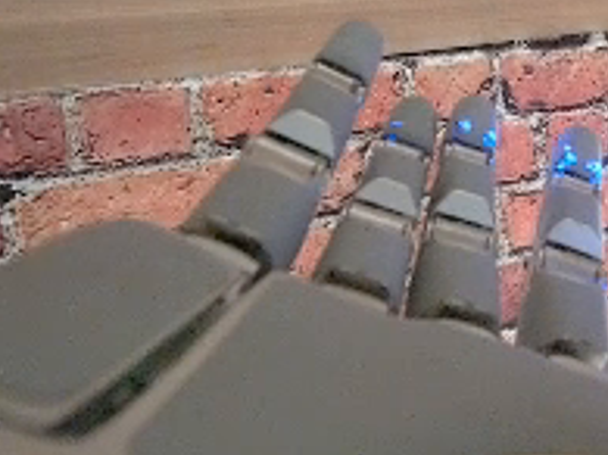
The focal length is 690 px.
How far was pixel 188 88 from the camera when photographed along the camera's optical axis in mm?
689

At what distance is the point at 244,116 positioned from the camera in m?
0.692

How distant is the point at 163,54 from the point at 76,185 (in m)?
0.141

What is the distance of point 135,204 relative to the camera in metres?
0.685

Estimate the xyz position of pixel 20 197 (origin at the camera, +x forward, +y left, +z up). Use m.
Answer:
(0.679, 0.219, 0.027)

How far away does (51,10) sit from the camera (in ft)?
1.621

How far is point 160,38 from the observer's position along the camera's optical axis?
0.571 meters

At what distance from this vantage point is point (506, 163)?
70.9cm

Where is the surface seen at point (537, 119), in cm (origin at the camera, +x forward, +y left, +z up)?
(71.4, -24.9, 10.6)

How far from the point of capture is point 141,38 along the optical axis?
1.860ft

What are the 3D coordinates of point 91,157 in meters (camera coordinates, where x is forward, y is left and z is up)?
(0.683, 0.170, 0.059)

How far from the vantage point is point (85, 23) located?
1.716ft

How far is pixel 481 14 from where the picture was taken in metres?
0.601
